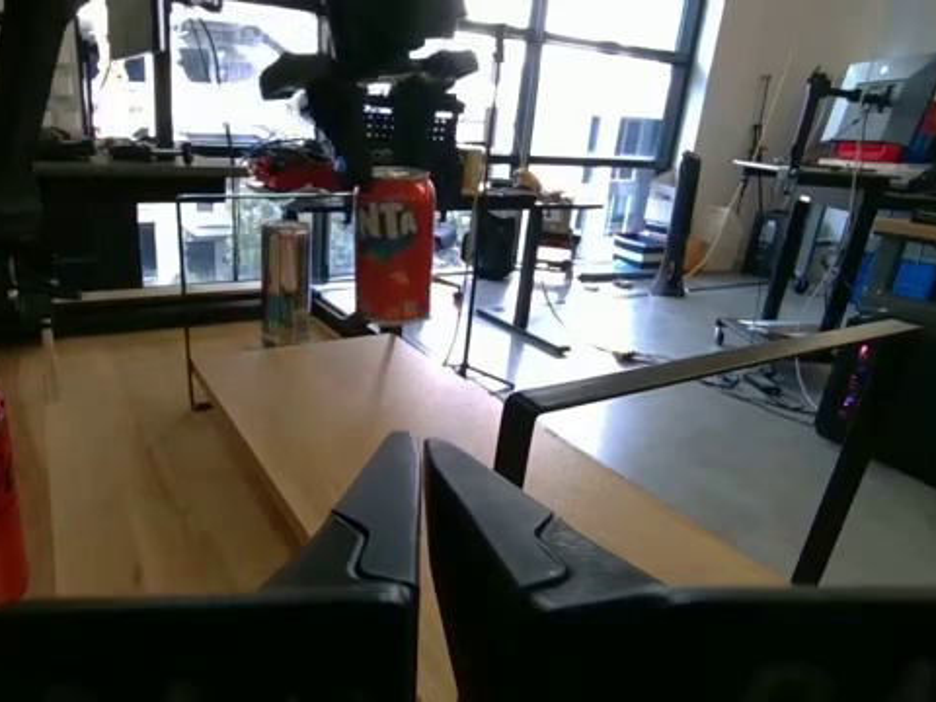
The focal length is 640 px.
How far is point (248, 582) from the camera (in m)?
0.35
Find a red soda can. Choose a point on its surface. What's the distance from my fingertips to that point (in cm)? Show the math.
Where the fingertips would meet: pixel (435, 462), depth ≈ 10.9 cm
Red soda can: pixel (394, 205), depth ≈ 49.9 cm
Ahead = object depth − fingertip depth = 49.9 − 10.9 = 39.0 cm
Right of the fingertips ≈ 0.6 cm
Down from the fingertips ≈ -13.6 cm
Distance = √(ahead² + right² + down²) = √(39.0² + 0.6² + (-13.6)²) = 41.3 cm
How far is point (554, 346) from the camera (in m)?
3.48
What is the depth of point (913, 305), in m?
2.49
